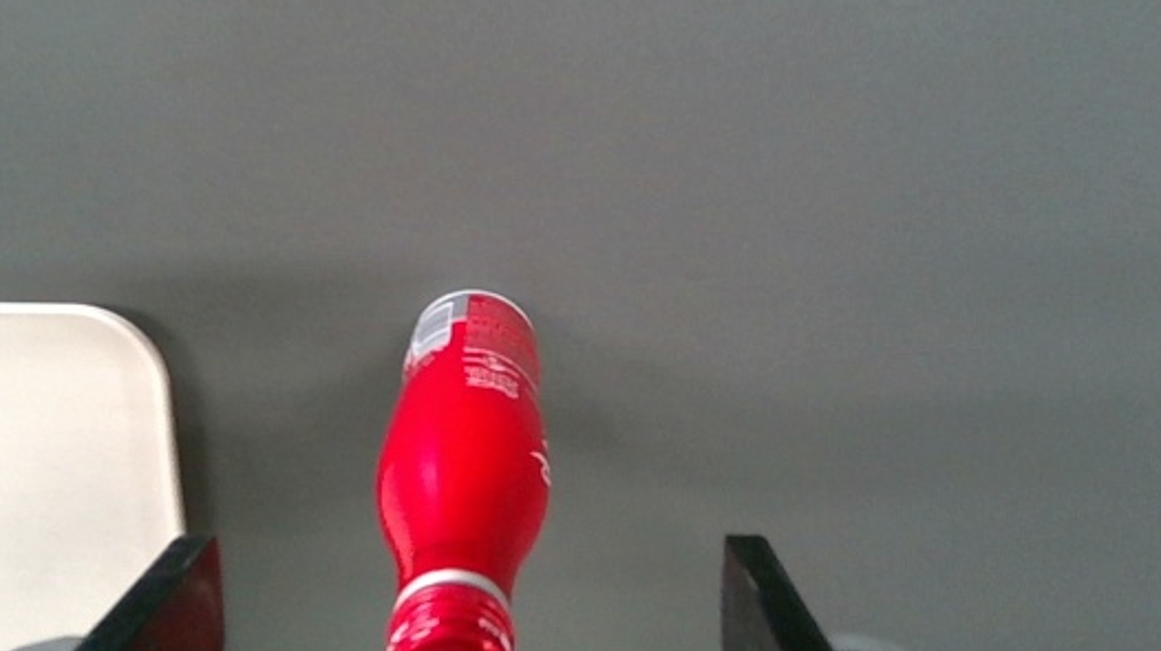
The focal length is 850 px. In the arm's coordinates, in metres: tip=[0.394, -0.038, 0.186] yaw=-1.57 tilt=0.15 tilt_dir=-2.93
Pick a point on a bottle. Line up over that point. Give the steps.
Bottle: pixel (464, 468)
Going straight down, the gripper lands at: (476, 259)
Gap right in the image ≈ -0.003 m
Gap up in the image ≈ -0.022 m
Image right, in the arm's axes = (cos(yaw), sin(yaw)) = (cos(-1.57), sin(-1.57)) = (0.001, -1.000)
Image up, in the arm's axes = (-sin(yaw), cos(yaw)) = (1.000, 0.001)
Move = gap right × image right + gap up × image up = -0.003 × (0.001, -1.000) + (-0.022) × (1.000, 0.001) = (-0.022, 0.003) m
New position = tip + move = (0.394, -0.038) + (-0.022, 0.003) = (0.372, -0.035) m
Distance to move = √((-0.022)² + 0.003²) = 0.022 m
Already lined up (within 0.02 m)? 0.022 ≥ 0.02, so no
